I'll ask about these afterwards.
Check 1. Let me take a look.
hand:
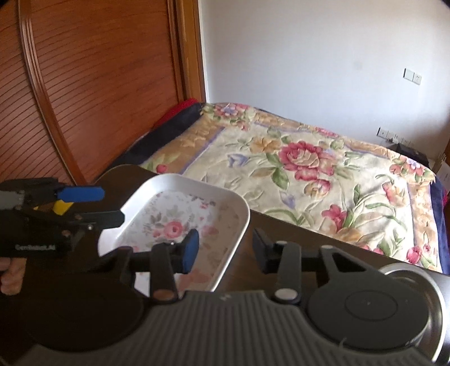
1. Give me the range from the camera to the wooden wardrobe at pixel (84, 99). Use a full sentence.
Looking through the camera, the wooden wardrobe at pixel (84, 99) is about 0.581 m away.
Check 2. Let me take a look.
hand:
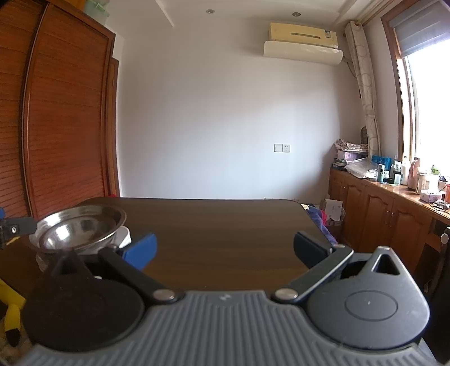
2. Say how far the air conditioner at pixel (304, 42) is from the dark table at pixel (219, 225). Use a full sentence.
The estimated distance from the dark table at pixel (219, 225) to the air conditioner at pixel (304, 42) is 2.197 m.
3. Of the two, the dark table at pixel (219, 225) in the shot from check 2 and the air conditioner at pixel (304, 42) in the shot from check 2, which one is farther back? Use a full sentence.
Of the two, the dark table at pixel (219, 225) in the shot from check 2 and the air conditioner at pixel (304, 42) in the shot from check 2, the farther is the air conditioner.
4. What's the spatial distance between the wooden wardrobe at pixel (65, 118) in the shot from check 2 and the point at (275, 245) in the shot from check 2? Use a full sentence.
Taking depth into account, the wooden wardrobe at pixel (65, 118) in the shot from check 2 and the point at (275, 245) in the shot from check 2 are 1.227 m apart.
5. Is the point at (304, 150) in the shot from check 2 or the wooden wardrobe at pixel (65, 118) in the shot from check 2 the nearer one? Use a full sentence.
Comparing the point at (304, 150) in the shot from check 2 and the wooden wardrobe at pixel (65, 118) in the shot from check 2, the smaller distance from the camera belongs to the wooden wardrobe at pixel (65, 118) in the shot from check 2.
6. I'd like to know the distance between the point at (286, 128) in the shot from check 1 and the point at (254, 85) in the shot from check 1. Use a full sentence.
Taking depth into account, the point at (286, 128) in the shot from check 1 and the point at (254, 85) in the shot from check 1 are 0.975 m apart.
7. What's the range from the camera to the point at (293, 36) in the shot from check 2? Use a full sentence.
In camera coordinates, the point at (293, 36) in the shot from check 2 has a depth of 1.704 m.
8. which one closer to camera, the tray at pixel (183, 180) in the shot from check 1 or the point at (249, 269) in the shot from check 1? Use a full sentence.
Of the two, the tray at pixel (183, 180) in the shot from check 1 and the point at (249, 269) in the shot from check 1, the one nearest the camera is the point at (249, 269) in the shot from check 1.
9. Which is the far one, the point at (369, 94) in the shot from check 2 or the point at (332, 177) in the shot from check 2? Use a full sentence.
Comparing the point at (332, 177) in the shot from check 2 and the point at (369, 94) in the shot from check 2, the more distant object is the point at (332, 177) in the shot from check 2.
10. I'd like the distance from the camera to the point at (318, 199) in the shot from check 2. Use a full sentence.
The camera is separated from the point at (318, 199) in the shot from check 2 by 2.216 m.
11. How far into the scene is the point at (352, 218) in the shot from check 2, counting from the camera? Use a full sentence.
The camera sees the point at (352, 218) in the shot from check 2 at a depth of 1.608 m.
